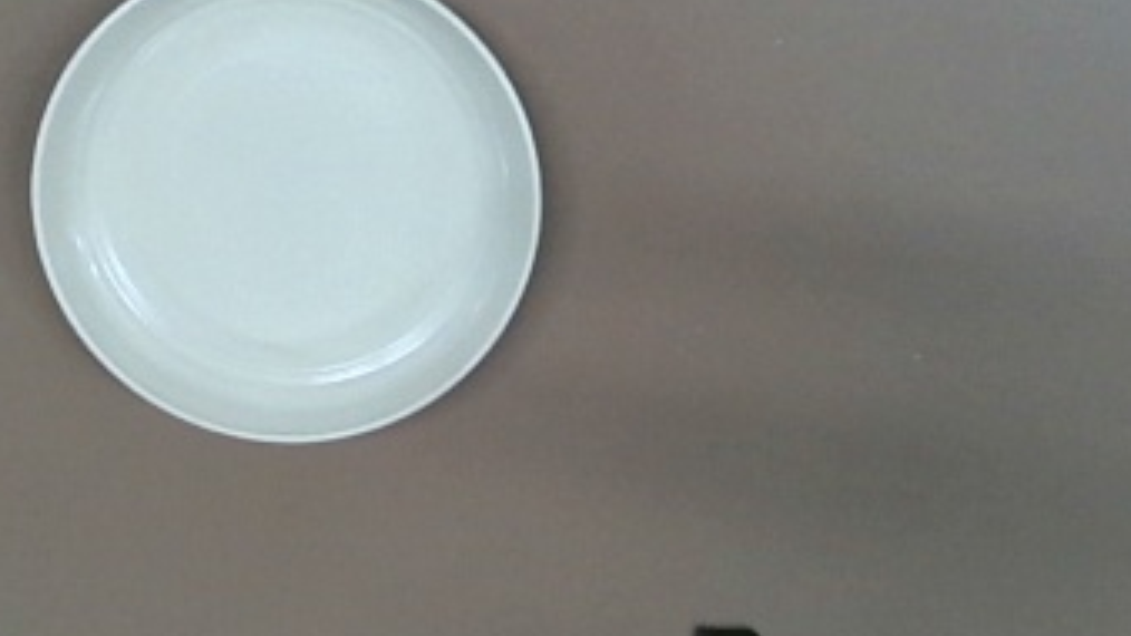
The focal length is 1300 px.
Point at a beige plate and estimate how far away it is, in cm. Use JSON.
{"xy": [289, 195], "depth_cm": 52.5}
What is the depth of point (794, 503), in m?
0.558
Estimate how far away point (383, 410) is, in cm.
53.5
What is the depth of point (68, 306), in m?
0.521
